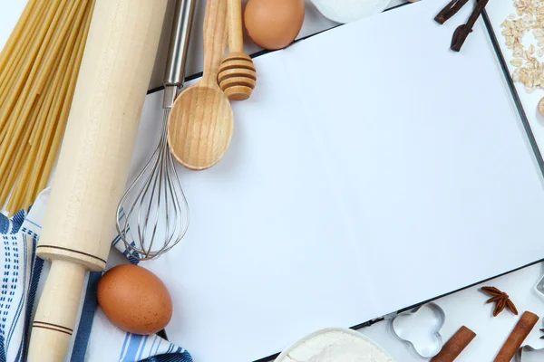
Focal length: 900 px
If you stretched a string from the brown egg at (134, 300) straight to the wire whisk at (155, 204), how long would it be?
81 millimeters.
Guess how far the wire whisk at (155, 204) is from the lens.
647 millimeters.
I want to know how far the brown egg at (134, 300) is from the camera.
595 millimeters.
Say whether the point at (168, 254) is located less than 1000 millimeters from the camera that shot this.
Yep.
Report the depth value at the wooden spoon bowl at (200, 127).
643 millimeters.
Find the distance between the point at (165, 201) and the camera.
647 millimeters.
